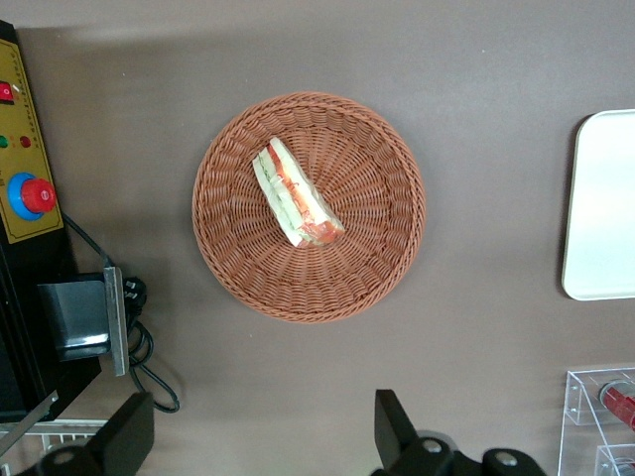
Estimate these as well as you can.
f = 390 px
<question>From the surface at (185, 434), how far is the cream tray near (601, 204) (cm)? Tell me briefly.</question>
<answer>The surface at (185, 434) and the cream tray near (601, 204) are 72.3cm apart.</answer>
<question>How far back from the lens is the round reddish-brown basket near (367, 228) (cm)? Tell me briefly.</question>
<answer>The camera sees the round reddish-brown basket near (367, 228) at a depth of 53.0cm.</answer>
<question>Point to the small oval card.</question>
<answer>I can't see the small oval card here.</answer>
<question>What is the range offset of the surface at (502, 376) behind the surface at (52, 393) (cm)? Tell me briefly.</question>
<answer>Compared with the surface at (52, 393), the surface at (502, 376) is farther from the lens by 12.3cm.</answer>
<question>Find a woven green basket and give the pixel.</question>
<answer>This image doesn't seem to have a woven green basket in it.</answer>
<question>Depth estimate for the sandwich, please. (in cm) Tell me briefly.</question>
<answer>The distance between the lens and the sandwich is 43.3cm.</answer>
